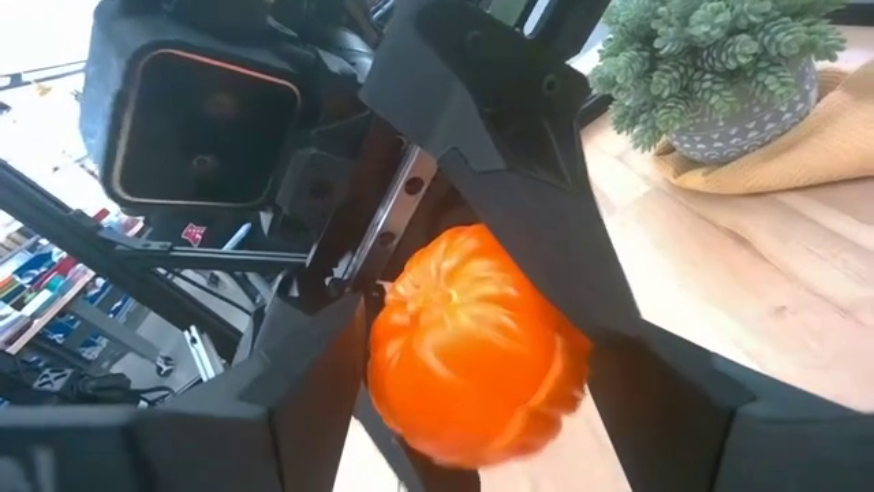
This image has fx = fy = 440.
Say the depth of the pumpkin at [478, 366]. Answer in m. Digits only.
0.089
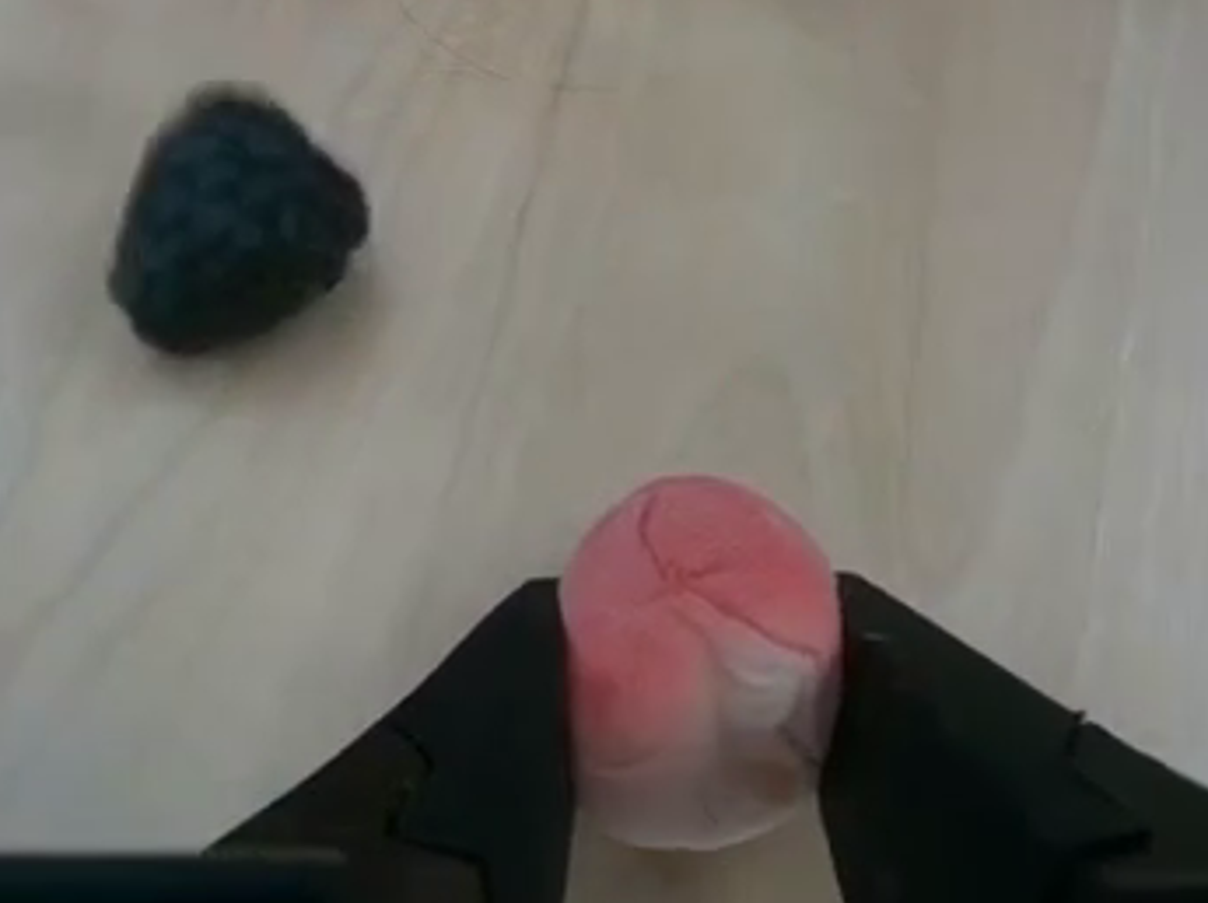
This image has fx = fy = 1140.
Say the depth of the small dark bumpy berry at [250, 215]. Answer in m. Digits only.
0.107
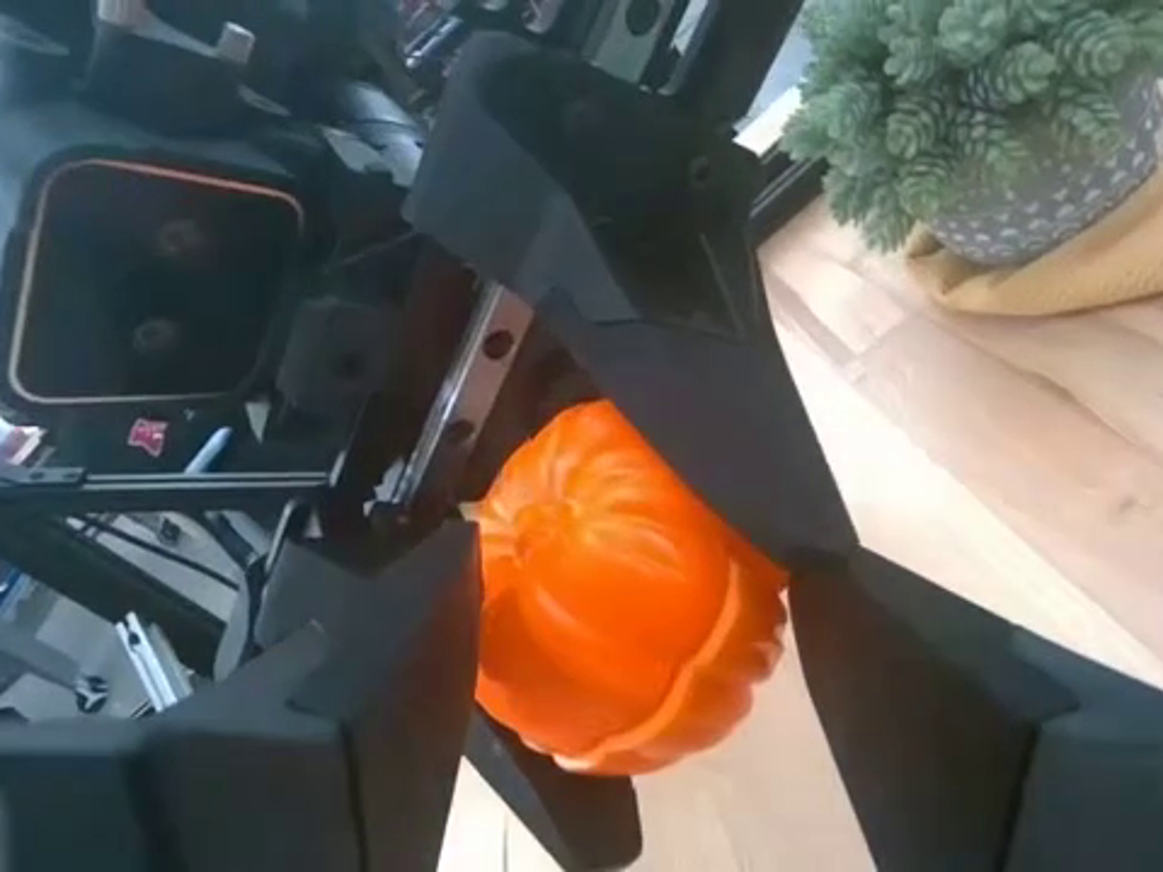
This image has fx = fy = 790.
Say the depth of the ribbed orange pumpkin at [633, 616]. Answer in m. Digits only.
0.102
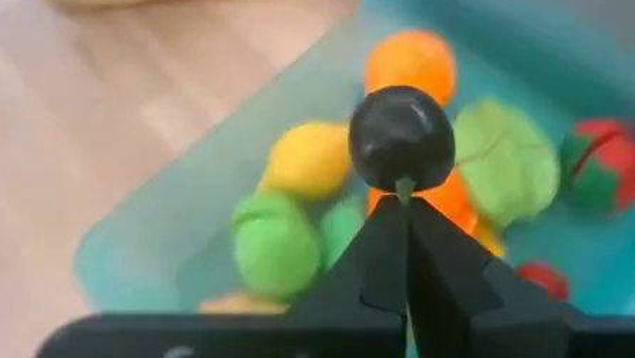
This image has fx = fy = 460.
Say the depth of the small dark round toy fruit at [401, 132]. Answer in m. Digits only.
0.110
